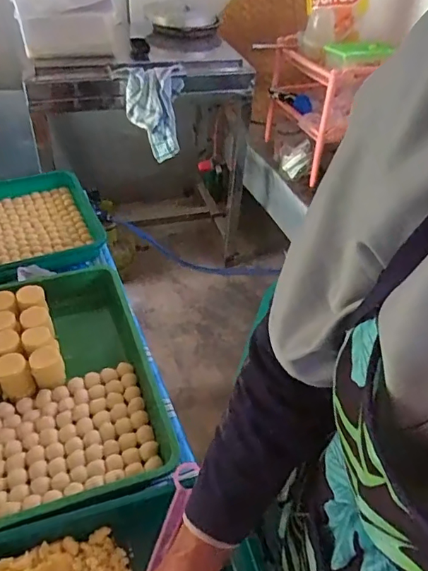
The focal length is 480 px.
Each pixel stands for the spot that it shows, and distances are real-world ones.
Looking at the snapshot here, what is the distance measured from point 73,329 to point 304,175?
44.35 inches

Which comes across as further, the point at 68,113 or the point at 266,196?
the point at 266,196

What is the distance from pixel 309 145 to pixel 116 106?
633 millimetres

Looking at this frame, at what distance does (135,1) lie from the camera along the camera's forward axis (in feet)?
5.393

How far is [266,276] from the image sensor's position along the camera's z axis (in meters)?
1.927

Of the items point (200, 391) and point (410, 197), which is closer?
point (410, 197)

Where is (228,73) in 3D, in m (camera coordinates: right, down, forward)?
(0.043, -0.625, 1.399)

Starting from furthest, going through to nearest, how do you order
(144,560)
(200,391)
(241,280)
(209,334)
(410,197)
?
(241,280) → (209,334) → (200,391) → (144,560) → (410,197)

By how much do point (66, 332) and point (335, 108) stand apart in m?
1.118

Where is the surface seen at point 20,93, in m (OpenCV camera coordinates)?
(-0.728, -0.724, 1.776)

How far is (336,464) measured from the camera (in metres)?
0.355

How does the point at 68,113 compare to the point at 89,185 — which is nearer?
the point at 68,113

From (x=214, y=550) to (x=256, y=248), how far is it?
5.210ft

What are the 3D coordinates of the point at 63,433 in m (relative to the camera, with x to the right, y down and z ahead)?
(-0.175, 0.173, 0.556)

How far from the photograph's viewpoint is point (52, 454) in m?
0.534

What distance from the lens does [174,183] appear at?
1984 millimetres

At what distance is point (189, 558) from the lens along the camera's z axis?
355 millimetres

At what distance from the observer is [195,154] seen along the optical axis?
76.53 inches

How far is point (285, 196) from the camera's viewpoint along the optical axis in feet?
5.357

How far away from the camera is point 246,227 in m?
1.827

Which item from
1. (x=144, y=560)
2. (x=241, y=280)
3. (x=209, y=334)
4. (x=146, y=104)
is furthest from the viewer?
(x=241, y=280)

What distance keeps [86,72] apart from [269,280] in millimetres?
1002

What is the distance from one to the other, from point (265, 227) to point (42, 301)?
131.4 centimetres
